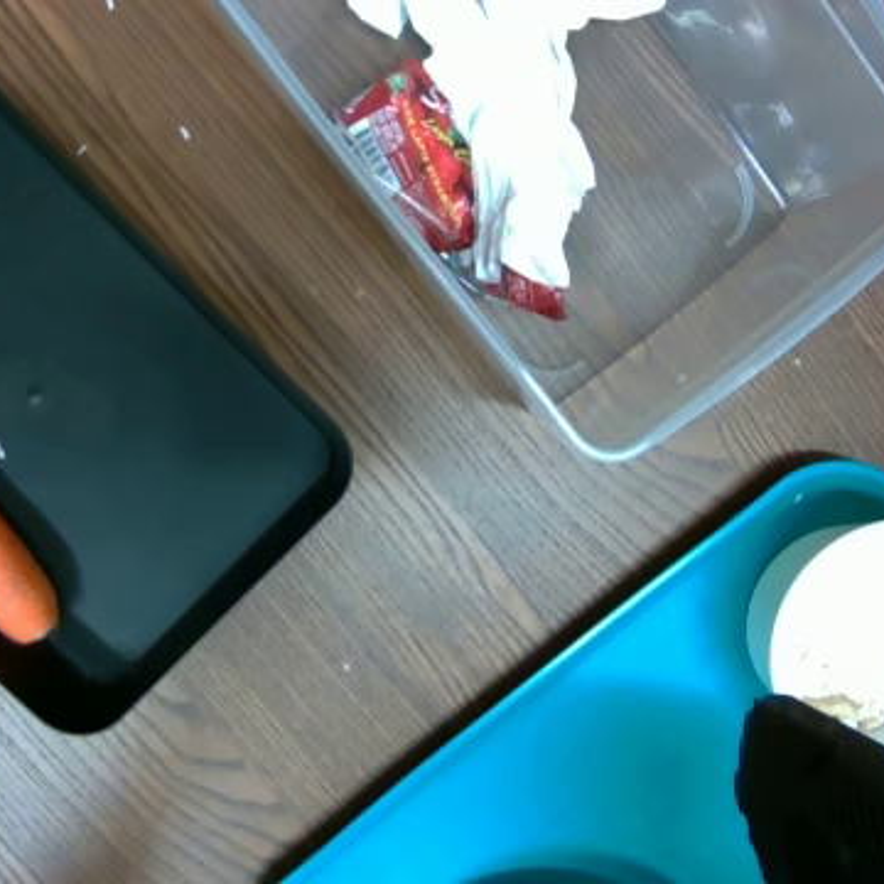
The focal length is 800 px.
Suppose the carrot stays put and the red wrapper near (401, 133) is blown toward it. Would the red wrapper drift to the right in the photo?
no
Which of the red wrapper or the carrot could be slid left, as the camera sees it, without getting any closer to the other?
the carrot
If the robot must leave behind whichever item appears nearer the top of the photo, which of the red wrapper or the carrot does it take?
the carrot
